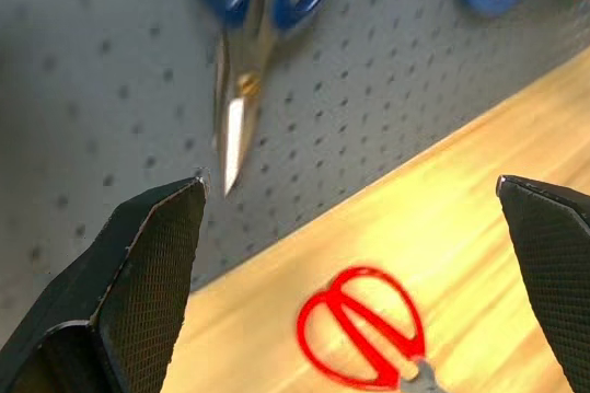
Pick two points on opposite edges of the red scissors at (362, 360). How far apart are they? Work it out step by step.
Physical size ~ 7.1 cm
Endpoints: (329, 377), (422, 333)
Apparent size = sqrt((422 - 329)**2 + (377 - 333)**2) = 103 px
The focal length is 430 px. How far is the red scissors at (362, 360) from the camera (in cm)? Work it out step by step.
Depth = focal length * physical size / apparent size = 430 * 7.1 / 103 = 29.6 cm
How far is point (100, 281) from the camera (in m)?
0.062
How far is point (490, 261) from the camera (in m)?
0.341
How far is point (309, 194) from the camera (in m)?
0.359
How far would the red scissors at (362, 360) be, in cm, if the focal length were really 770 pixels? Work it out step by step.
Depth = focal length * physical size / apparent size = 770 * 7.1 / 103 = 53.1 cm
